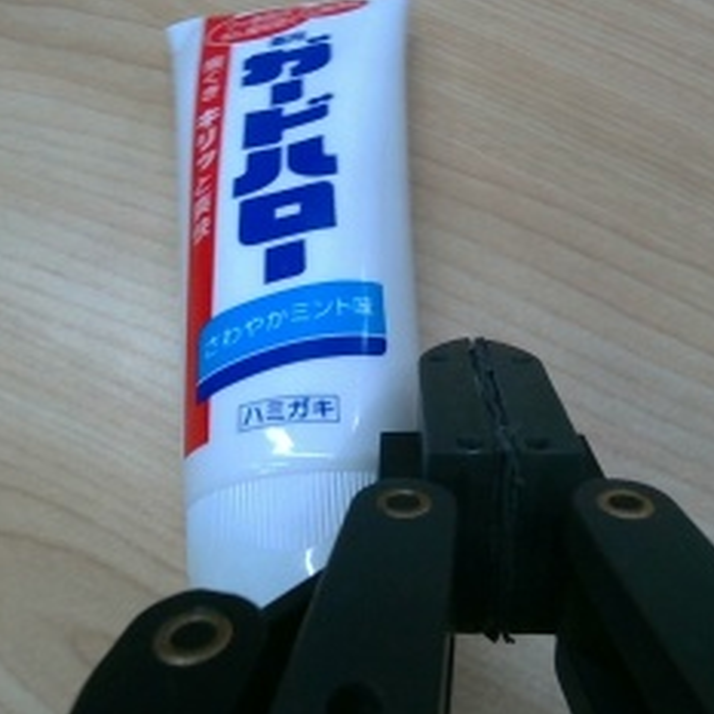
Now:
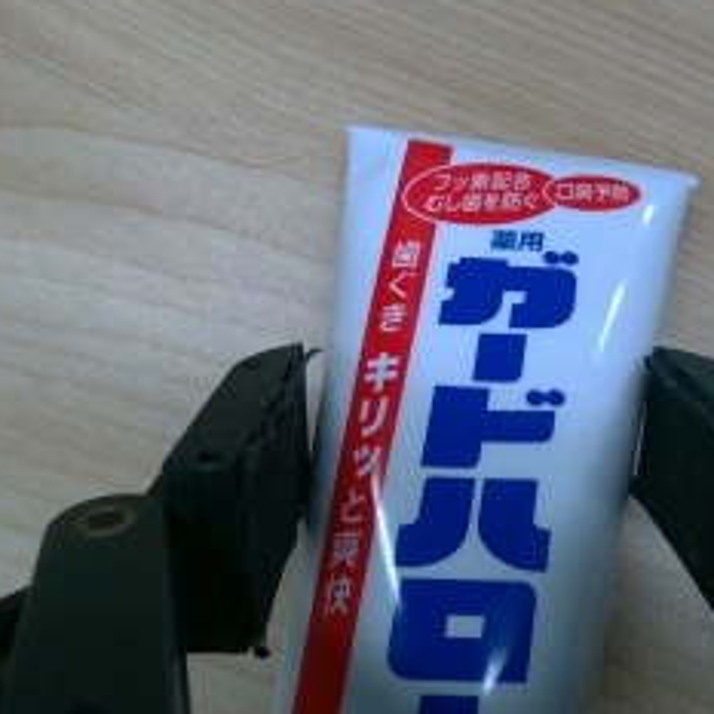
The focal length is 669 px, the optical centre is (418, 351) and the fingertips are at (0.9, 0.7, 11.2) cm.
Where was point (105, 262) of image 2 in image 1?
[79, 86]
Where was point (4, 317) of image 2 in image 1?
[2, 116]
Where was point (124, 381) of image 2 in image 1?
[77, 159]
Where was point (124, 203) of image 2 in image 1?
[100, 54]
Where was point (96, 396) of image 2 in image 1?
[57, 166]
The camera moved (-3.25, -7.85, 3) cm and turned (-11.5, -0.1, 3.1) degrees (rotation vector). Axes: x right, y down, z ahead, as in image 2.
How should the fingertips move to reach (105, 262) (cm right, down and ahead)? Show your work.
In image 1: (79, 86)
Lens distortion: small
With the camera's turn undone = (79, 86) rotated by (11.5, 0.1, -3.1) degrees = (25, -63)
Disparity in y = -63 - 262 = -325 px
Pixels from centre = -63 - 351 = -414 px
Depth = (focal length * move down - pixels from centre * move ahead) / disparity = (669 * (-7.85) - (-414) * 3) / (-325) = (-5251.65 - (-1242)) / (-325) = -4009.65 / (-325) = 12.3 cm
Right of the camera = (x - centre x) * depth / focal length = (105 - 418) * 12.3 / 669 = -5.8 cm
Down from the camera = (y - centre y) * depth / focal length = (262 - 351) * 12.3 / 669 = -1.6 cm
Offset = (right, down, depth) - fingertips = (-5.8, -1.6, 12.3) - (0.9, 0.7, 11.2) = (-6.7, -2.3, 1.1) cm
Would the fingertips close on that exact spot? no
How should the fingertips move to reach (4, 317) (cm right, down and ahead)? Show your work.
In image 1: (2, 116)
Lens distortion: small
With the camera's turn undone = (2, 116) rotated by (11.5, 0.1, -3.1) degrees = (-53, -22)
Disparity in y = -22 - 317 = -339 px
Pixels from centre = -22 - 351 = -373 px
Depth = (focal length * move down - pixels from centre * move ahead) / disparity = (669 * (-7.85) - (-373) * 3) / (-339) = (-5251.65 - (-1119)) / (-339) = -4132.65 / (-339) = 12.2 cm
Right of the camera = (x - centre x) * depth / focal length = (4 - 418) * 12.2 / 669 = -7.5 cm
Down from the camera = (y - centre y) * depth / focal length = (317 - 351) * 12.2 / 669 = -0.6 cm
Offset = (right, down, depth) - fingertips = (-7.5, -0.6, 12.2) - (0.9, 0.7, 11.2) = (-8.4, -1.3, 1.0) cm
Would the fingertips close on that exact spot? no
